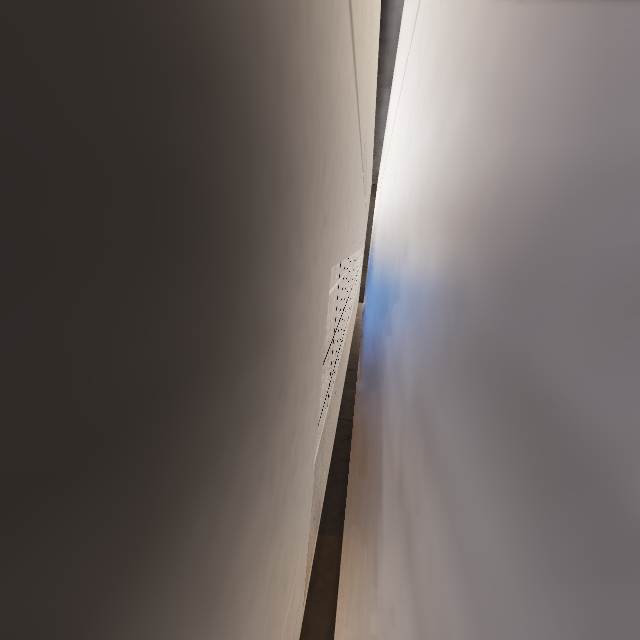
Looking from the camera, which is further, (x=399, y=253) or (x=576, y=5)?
(x=399, y=253)

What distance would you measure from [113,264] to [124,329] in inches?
1.04

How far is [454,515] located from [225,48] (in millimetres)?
263

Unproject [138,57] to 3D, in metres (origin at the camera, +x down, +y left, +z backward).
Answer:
(-0.100, 0.069, -0.108)

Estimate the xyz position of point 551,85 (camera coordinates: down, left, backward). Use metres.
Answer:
(-0.066, -0.065, -0.080)

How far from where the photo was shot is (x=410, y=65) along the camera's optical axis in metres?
0.621

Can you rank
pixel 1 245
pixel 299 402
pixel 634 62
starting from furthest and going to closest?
pixel 299 402
pixel 1 245
pixel 634 62

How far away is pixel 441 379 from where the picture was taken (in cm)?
14.9

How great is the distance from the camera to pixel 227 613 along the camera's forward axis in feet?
0.908

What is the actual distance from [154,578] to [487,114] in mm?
287

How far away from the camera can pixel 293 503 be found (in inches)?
23.78

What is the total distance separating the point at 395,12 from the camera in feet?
5.926

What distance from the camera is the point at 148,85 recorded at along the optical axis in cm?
11.4

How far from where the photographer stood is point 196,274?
161 mm

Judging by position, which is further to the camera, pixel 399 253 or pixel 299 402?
pixel 299 402

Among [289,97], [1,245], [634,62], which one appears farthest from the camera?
[289,97]

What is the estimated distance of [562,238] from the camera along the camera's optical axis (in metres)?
0.068

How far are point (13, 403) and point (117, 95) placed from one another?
10.7cm

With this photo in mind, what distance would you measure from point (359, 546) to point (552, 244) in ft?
1.995

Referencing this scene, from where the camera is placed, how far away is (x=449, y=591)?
0.109 m

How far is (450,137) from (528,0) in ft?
0.298

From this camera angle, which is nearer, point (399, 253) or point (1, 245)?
point (1, 245)

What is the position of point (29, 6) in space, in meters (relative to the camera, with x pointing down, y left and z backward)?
(-0.082, 0.076, -0.074)
